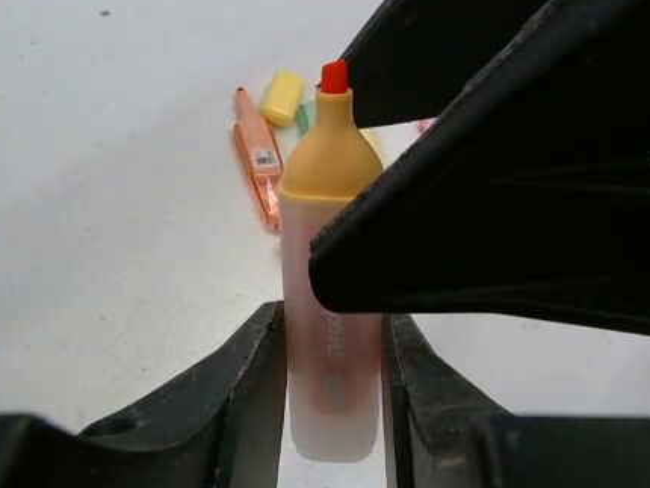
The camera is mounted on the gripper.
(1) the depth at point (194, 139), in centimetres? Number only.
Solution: 41.2
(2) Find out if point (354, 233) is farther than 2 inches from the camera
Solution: yes
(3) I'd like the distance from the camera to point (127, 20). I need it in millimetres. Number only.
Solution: 449
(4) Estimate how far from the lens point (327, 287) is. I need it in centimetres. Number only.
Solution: 9.7
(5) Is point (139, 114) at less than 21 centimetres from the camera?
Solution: no
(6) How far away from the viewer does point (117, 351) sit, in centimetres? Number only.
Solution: 33.7
